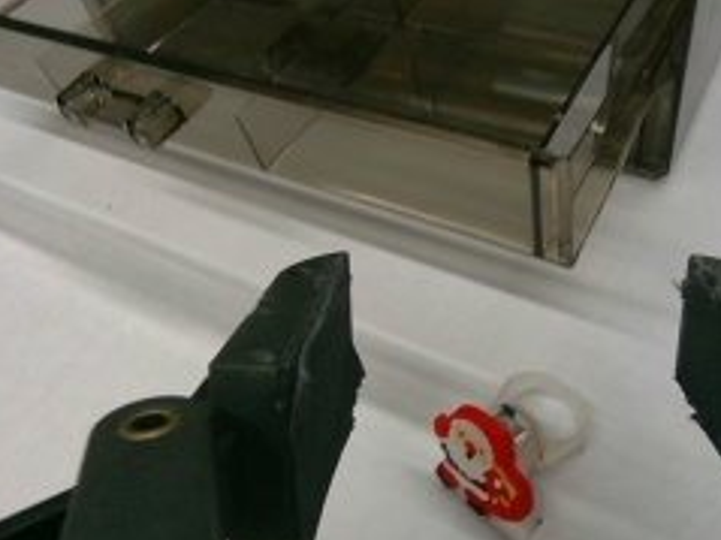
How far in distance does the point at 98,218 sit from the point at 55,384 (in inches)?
2.40

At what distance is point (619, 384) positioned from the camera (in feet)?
0.466

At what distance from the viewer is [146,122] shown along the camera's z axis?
158mm

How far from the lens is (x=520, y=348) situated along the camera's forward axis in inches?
6.08

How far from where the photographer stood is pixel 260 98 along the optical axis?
13.9cm

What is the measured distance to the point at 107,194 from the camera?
228 mm

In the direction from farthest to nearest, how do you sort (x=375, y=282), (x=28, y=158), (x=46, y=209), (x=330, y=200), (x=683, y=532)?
(x=28, y=158)
(x=46, y=209)
(x=330, y=200)
(x=375, y=282)
(x=683, y=532)

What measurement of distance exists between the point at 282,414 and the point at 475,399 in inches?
3.61

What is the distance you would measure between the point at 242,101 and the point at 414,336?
0.223ft

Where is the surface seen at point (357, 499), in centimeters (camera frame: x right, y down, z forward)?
(0.0, 4.9, 14.1)

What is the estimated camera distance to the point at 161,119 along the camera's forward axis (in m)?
0.160

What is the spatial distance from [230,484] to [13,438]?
0.128 m

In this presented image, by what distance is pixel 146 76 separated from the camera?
159mm

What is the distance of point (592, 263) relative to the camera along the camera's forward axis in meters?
0.165

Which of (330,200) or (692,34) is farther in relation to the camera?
(330,200)

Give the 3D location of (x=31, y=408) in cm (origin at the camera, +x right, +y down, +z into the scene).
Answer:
(-8.1, 3.5, 17.7)

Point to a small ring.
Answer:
(508,451)

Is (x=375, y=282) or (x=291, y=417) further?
(x=375, y=282)
